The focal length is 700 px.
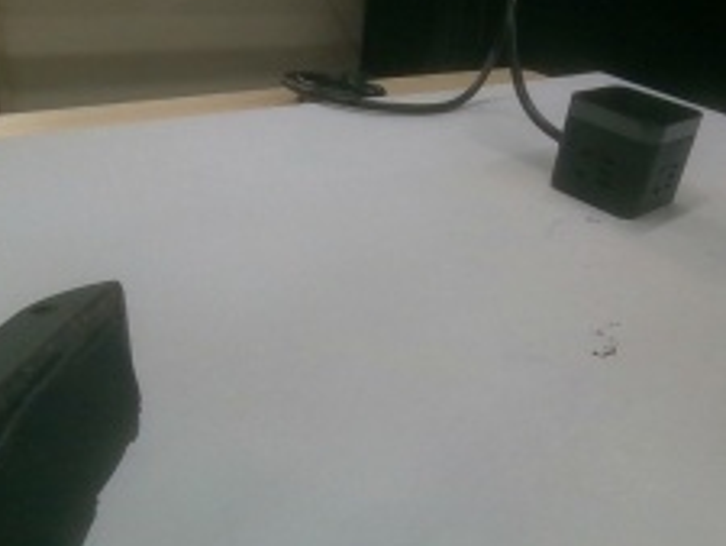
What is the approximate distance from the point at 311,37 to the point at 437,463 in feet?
5.577

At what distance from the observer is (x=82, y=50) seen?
144.4cm

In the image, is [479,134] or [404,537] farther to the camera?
[479,134]

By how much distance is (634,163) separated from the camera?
0.378 meters

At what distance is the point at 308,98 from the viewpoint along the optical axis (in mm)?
527

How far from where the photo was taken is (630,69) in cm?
93.2

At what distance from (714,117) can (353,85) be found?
327 mm

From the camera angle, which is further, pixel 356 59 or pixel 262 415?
pixel 356 59

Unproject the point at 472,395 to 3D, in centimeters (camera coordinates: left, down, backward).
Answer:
(-3.8, 4.3, -24.5)

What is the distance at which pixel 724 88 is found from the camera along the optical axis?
2.637 ft

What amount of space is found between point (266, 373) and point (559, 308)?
5.26 inches

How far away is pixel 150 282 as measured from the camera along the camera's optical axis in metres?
0.285

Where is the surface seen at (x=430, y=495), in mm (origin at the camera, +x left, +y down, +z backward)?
(-20, 64, -203)

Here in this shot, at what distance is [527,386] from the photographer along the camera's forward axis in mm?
253

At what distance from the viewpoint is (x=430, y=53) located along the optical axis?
141.0 centimetres

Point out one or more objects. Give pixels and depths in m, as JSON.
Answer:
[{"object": "cube", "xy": [627, 150], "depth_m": 0.377}]

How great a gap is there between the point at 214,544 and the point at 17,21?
143.0 cm

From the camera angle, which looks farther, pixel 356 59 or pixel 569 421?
pixel 356 59
